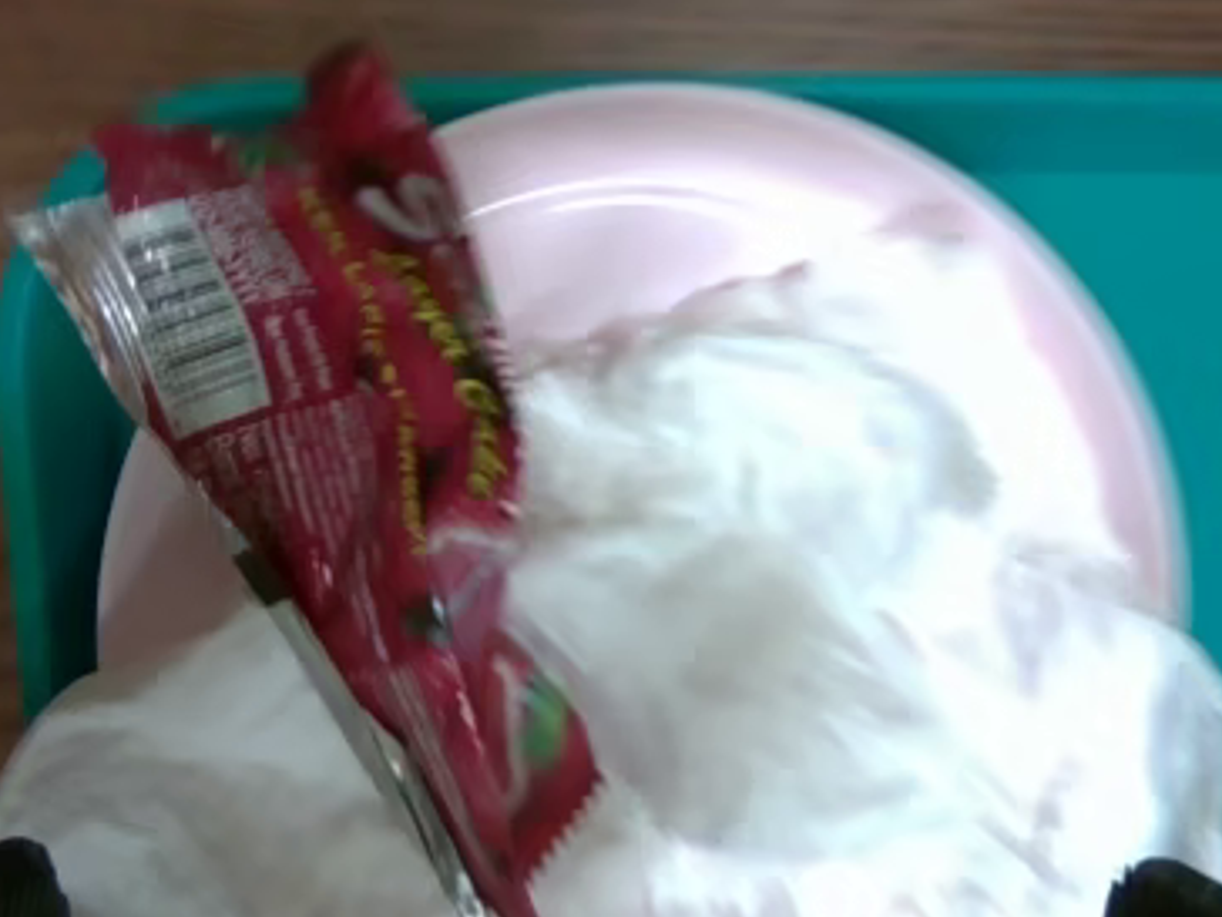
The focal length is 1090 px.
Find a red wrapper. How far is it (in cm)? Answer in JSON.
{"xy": [270, 280], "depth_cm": 15.5}
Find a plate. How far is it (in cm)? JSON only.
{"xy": [649, 193], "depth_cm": 17.8}
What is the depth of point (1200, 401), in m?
0.21
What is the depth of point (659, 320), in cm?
18.9
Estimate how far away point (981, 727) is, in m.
0.20
